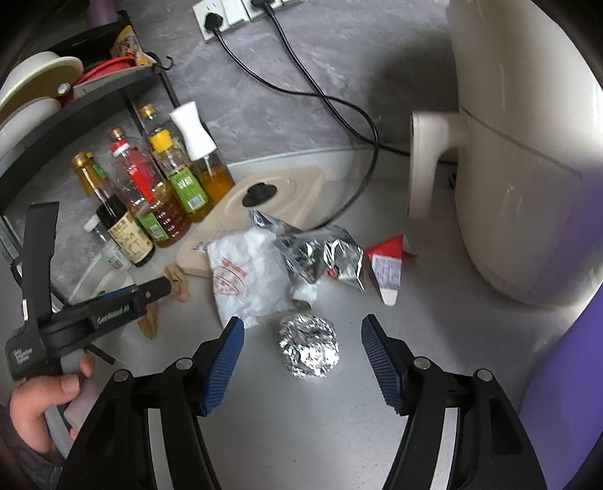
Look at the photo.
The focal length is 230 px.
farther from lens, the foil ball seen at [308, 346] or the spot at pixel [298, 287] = the spot at pixel [298, 287]
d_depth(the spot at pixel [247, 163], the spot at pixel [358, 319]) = 22.0 cm
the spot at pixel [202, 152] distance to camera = 33.9 cm
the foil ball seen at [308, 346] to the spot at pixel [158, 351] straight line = 19.2 cm
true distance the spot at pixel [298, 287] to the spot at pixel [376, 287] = 7.2 cm
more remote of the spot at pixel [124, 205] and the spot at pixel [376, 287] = the spot at pixel [124, 205]
